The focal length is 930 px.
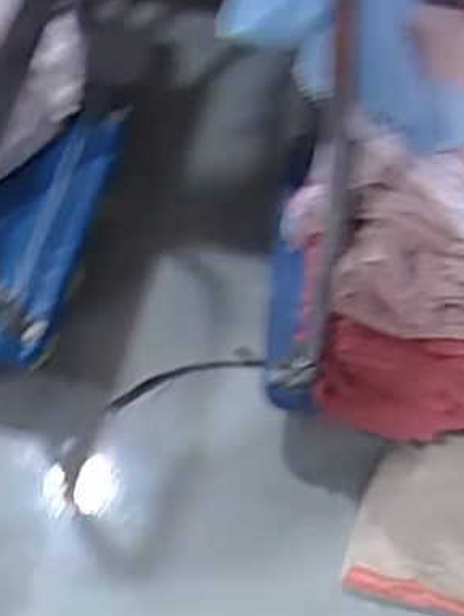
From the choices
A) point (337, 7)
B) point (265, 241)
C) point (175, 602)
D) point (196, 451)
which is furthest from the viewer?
point (265, 241)

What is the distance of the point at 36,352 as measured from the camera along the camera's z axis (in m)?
1.51

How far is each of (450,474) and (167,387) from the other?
51.4 centimetres

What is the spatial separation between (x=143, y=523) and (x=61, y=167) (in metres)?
0.65

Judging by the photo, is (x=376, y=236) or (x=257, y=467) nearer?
(x=376, y=236)

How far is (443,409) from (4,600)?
2.483ft

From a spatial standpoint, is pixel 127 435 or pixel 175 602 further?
pixel 127 435

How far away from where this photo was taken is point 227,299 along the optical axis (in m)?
1.78

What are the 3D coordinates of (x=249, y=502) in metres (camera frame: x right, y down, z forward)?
(0.030, 0.335, 1.562)

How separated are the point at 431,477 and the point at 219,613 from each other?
42.4cm

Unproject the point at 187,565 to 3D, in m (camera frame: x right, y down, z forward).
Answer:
(-0.075, 0.426, 1.499)

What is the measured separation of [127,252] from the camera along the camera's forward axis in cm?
169.9

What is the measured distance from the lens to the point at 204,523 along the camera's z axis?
1.54 meters

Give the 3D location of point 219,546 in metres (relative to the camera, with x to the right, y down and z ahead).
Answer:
(-0.022, 0.399, 1.516)

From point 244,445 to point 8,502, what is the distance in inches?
16.26

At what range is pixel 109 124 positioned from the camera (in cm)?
171.5

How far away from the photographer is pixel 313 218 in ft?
4.53

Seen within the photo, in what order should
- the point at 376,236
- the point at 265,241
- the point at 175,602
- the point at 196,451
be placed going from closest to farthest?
1. the point at 376,236
2. the point at 175,602
3. the point at 196,451
4. the point at 265,241

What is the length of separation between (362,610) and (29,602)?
1.743 ft

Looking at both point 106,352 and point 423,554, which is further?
point 106,352

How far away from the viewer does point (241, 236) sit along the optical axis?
176.9 cm

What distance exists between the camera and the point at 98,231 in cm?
167.3

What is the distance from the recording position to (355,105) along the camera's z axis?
46.18 inches
